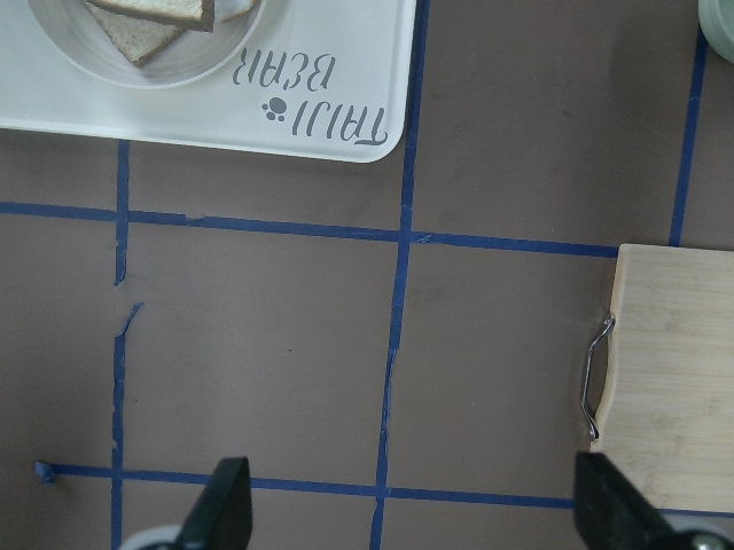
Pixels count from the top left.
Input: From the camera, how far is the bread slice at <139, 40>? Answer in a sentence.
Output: The bread slice at <139, 40> sits 422 millimeters from the camera.
